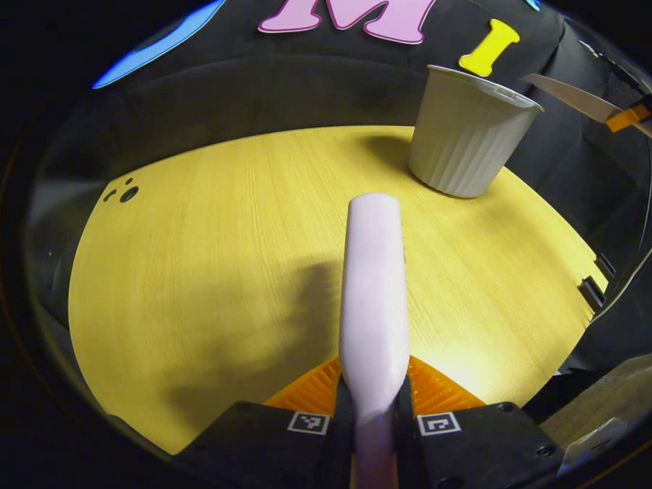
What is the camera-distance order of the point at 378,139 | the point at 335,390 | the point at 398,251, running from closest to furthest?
the point at 335,390, the point at 398,251, the point at 378,139

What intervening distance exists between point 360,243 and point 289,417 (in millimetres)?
113

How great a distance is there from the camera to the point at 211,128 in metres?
0.424

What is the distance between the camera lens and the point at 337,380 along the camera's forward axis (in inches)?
4.11

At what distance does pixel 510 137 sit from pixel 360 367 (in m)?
0.383

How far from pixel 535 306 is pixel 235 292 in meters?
0.402

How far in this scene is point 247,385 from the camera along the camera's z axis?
0.177 meters

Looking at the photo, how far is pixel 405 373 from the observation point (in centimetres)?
9.9

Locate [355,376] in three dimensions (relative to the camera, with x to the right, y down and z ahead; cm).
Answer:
(1.1, 7.4, 9.8)

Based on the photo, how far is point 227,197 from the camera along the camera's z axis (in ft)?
1.122

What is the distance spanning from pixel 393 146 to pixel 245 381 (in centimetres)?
56.3

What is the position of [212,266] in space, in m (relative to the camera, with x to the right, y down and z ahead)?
(-0.141, 0.028, 0.261)

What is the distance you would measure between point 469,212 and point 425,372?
1.131 feet

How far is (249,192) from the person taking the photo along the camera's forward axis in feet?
1.150

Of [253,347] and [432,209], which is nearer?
[253,347]

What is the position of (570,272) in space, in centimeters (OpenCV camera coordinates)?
(45.8, 5.8, 25.7)

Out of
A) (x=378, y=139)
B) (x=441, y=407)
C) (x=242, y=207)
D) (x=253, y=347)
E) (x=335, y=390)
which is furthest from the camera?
(x=378, y=139)

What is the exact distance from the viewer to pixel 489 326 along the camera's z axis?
212 mm

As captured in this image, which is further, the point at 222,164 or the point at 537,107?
the point at 222,164

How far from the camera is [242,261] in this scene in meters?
0.268

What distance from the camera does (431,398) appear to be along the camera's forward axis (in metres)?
0.078

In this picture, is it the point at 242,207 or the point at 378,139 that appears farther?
the point at 378,139

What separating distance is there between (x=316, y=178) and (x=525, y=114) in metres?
0.357
